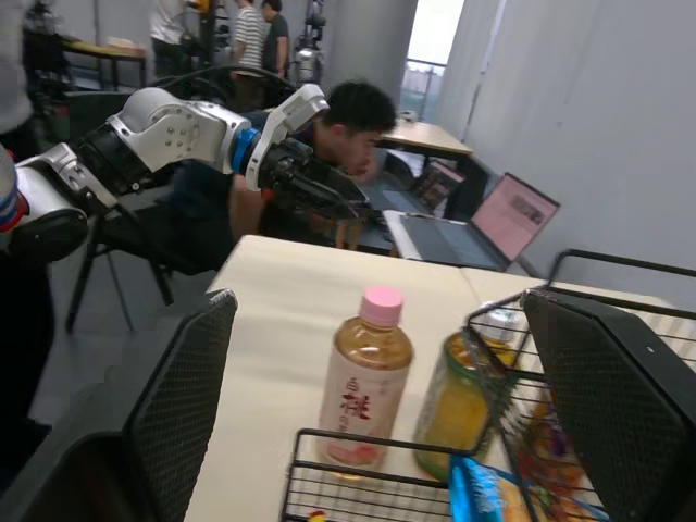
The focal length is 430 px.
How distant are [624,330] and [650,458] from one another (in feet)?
0.066

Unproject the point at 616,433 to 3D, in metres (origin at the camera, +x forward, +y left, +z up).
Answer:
(0.070, -0.044, -0.028)

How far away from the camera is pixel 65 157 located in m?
0.365

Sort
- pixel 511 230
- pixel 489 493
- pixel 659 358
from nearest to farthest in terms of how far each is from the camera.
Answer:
1. pixel 659 358
2. pixel 489 493
3. pixel 511 230

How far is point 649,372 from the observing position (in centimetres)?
6.4

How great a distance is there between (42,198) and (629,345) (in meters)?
0.415

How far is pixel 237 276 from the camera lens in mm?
604

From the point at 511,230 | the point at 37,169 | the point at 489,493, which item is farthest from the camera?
the point at 511,230

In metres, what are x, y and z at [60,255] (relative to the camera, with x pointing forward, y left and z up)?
(0.362, 0.249, 0.007)

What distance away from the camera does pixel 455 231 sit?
4.240 ft

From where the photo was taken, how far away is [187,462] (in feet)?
0.238

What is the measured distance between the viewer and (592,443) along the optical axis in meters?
0.077

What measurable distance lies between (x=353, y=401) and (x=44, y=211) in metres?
0.292

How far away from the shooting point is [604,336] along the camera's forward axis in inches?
2.87

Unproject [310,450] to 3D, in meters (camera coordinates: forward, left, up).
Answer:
(0.356, 0.034, -0.157)

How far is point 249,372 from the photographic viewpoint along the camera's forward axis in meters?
0.426

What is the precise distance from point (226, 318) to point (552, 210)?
1070mm

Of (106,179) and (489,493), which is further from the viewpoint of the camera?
(106,179)

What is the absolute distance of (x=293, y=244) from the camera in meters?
0.764

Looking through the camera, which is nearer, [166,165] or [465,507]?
[465,507]

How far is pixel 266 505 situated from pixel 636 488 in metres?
0.303

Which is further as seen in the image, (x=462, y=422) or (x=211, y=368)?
(x=462, y=422)
